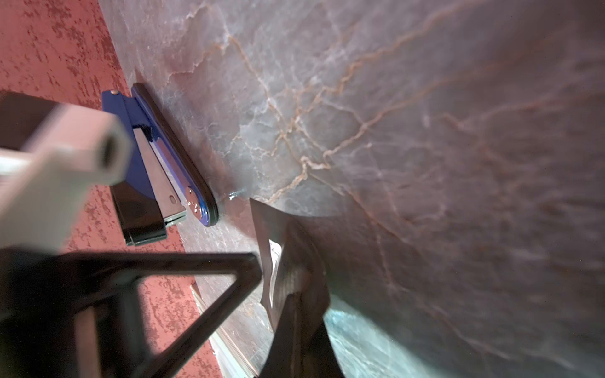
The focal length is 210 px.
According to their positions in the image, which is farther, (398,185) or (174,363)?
(174,363)

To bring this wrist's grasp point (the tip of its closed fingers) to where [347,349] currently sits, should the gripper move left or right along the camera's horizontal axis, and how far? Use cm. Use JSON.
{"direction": "right", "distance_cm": 2.5}

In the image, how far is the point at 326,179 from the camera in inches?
3.29

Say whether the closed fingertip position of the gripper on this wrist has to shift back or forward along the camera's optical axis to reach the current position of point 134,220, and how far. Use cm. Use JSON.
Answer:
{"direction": "forward", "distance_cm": 6.2}

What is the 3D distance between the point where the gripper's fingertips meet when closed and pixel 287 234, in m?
0.03

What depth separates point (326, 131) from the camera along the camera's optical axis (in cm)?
7.6

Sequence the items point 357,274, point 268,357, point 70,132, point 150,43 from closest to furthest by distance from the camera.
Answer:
point 268,357 → point 357,274 → point 70,132 → point 150,43

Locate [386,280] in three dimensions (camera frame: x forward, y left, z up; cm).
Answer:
(7.9, -3.3, -3.3)

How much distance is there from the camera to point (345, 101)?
0.221 feet

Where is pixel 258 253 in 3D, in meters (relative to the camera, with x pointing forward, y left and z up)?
(0.148, 0.028, -0.044)

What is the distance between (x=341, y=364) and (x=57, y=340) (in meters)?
0.13

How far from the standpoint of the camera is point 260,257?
14.8 cm

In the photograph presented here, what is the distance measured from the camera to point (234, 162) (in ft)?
0.43

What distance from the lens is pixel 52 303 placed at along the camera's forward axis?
8.2 cm

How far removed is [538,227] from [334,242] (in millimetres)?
60

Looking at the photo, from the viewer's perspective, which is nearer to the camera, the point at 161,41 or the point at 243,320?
the point at 161,41

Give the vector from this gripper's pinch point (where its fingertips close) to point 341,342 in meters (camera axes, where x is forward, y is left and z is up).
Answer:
(0.018, -0.022, -0.027)

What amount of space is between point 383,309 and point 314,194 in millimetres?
51

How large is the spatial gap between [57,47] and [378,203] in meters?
0.43

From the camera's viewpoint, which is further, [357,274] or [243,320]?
[243,320]

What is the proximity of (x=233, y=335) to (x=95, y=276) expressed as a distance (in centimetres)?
24.9

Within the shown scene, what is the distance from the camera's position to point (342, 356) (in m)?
0.12

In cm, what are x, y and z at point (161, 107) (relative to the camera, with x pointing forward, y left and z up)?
(19.9, 12.9, 6.8)

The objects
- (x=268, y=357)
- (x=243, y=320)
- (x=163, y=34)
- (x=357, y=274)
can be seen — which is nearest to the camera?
(x=268, y=357)

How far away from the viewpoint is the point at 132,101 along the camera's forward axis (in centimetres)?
21.2

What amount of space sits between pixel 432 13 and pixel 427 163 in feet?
0.10

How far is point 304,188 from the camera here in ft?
0.31
